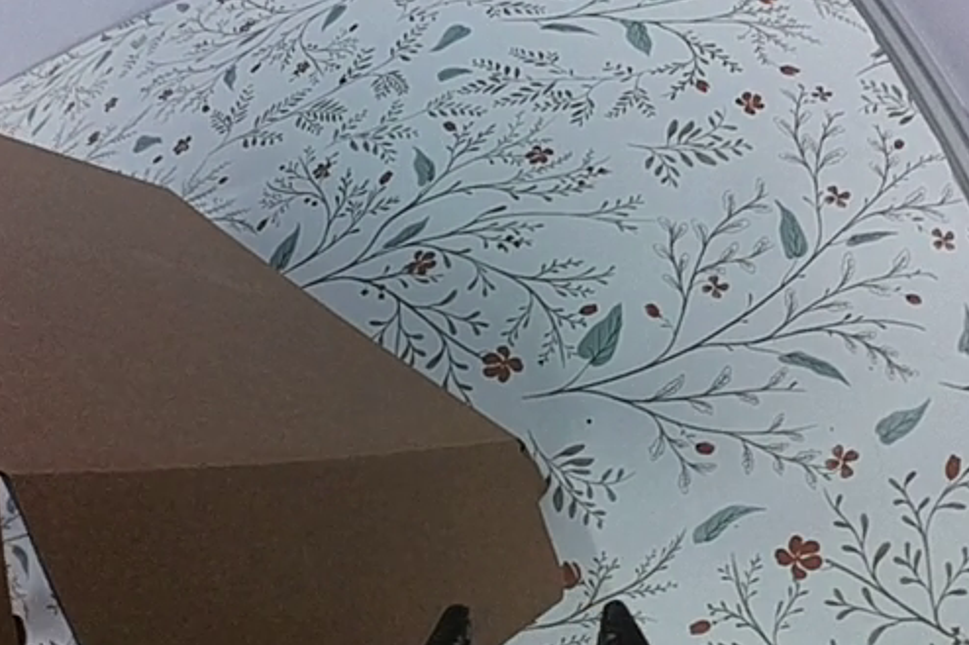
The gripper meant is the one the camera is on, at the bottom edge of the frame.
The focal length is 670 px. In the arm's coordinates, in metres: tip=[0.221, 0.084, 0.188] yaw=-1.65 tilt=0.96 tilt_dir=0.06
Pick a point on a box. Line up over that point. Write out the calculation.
Box: pixel (257, 504)
Where the gripper would land: (622, 627)
Gap right in the image ≈ -0.052 m
Gap up in the image ≈ 0.022 m
Image right, in the arm's axes = (cos(yaw), sin(yaw)) = (cos(-1.65), sin(-1.65)) = (-0.079, -0.997)
Image up, in the arm's axes = (-sin(yaw), cos(yaw)) = (0.997, -0.079)
Move = gap right · image right + gap up · image up = -0.052 · (-0.079, -0.997) + 0.022 · (0.997, -0.079) = (0.026, 0.050) m
New position = tip + move = (0.221, 0.084) + (0.026, 0.050) = (0.247, 0.134) m
Length of the move = √(0.026² + 0.050²) = 0.056 m
Lined up already (within 0.02 m)? 0.056 ≥ 0.02, so no
